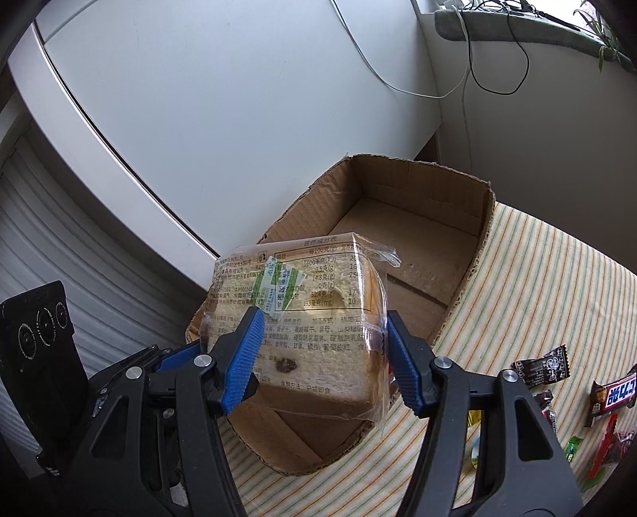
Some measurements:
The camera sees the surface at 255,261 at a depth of 0.141 m.
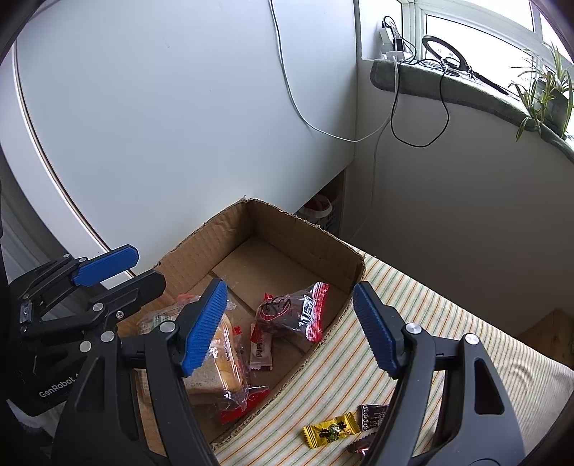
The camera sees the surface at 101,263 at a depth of 0.117 m.
